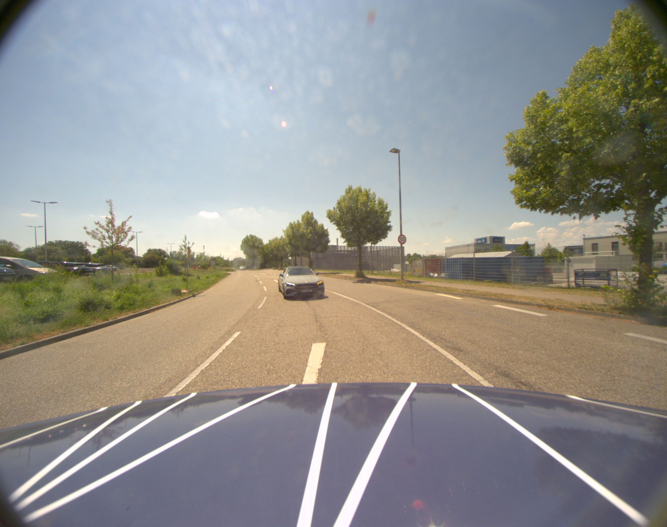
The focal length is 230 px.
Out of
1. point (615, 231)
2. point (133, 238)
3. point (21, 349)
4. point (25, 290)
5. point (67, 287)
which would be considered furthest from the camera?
point (133, 238)

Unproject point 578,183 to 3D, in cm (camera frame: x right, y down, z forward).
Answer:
(628, -211, 603)

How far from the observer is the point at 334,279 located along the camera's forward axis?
21.8 m

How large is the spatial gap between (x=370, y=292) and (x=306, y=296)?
4.07 meters

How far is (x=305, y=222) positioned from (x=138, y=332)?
2776 centimetres

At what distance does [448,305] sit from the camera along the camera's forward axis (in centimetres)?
832

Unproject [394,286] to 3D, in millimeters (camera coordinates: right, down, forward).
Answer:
(3503, 1191, 13695)

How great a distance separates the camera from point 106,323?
22.0 feet

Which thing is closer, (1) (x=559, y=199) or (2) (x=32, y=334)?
(2) (x=32, y=334)

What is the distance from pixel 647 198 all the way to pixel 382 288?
978 centimetres

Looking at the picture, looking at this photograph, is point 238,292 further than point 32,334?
Yes

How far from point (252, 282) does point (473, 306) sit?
1882 cm

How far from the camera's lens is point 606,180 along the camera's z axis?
5960 mm

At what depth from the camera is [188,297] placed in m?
12.2

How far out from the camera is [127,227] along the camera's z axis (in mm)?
12735

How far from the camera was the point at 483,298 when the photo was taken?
8772 millimetres

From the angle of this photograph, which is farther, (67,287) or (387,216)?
(387,216)

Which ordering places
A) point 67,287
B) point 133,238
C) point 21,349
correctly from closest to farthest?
point 21,349, point 67,287, point 133,238

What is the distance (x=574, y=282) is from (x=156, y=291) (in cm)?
2192

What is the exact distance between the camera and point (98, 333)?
20.5 ft

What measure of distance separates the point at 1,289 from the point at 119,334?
29.8 ft

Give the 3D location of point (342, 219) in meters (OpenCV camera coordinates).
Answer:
(0.63, -3.73, 18.98)

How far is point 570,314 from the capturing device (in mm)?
6246
